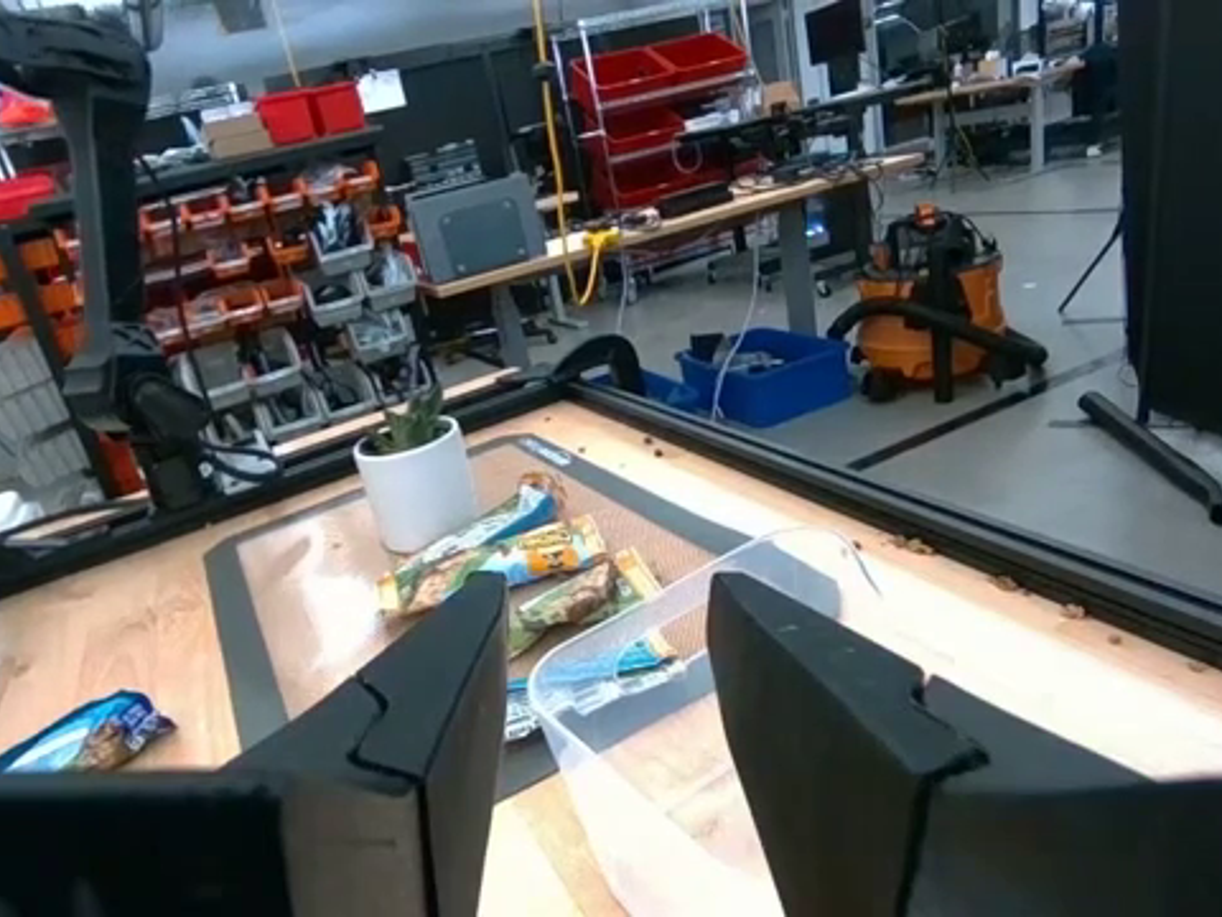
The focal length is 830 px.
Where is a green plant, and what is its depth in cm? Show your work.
Position in the image: (411, 431)
Opposite edges: (373, 442), (439, 409)
Apparent size = sqrt((439 - 373)**2 + (442 - 409)**2) = 74 px
Physical size ~ 5.2 cm
Depth = focal length * physical size / apparent size = 830 * 5.2 / 74 = 58.3 cm
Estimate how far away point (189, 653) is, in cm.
50.4
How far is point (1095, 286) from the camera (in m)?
3.35
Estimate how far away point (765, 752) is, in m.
0.09
